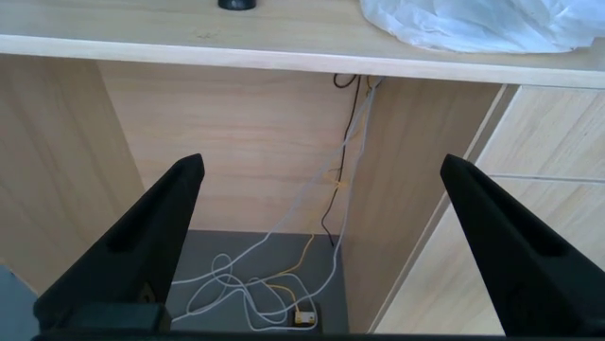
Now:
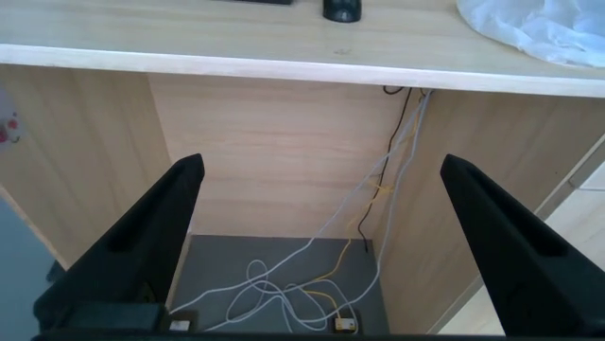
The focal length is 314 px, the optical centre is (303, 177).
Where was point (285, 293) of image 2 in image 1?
[248, 286]
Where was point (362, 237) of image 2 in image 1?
[326, 232]
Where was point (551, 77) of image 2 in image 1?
[404, 59]
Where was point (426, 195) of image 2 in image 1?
[374, 188]
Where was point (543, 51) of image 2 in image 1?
[409, 35]
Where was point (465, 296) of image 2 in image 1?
[396, 287]
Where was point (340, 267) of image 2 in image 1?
[304, 262]
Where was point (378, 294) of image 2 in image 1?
[341, 288]
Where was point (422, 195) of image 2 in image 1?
[371, 188]
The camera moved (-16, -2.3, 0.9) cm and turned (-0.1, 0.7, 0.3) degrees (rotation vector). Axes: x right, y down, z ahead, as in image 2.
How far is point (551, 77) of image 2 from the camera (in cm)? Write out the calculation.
In image 1: (404, 59)
Lens distortion: small
Corrected for the turn = (404, 59) rotated by (0.1, -0.7, -0.3) degrees = (399, 58)
Disparity in x = 399 - 551 = -152 px
Pixels from centre = 399 - 303 = 96 px
Depth = (focal length * move right - pixels from centre * move ahead) / disparity = (314 * (-16) - 96 * 0.9) / (-152) = (-5024 - 86.4) / (-152) = -5110.4 / (-152) = 33.6 cm
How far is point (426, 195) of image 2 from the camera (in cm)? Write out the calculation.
In image 1: (374, 188)
Lens distortion: small
Corrected for the turn = (374, 188) rotated by (0.1, -0.7, -0.3) degrees = (370, 187)
Disparity in x = 370 - 426 = -56 px
Pixels from centre = 370 - 303 = 67 px
Depth = (focal length * move right - pixels from centre * move ahead) / disparity = (314 * (-16) - 67 * 0.9) / (-56) = (-5024 - 60.3) / (-56) = -5084.3 / (-56) = 90.8 cm
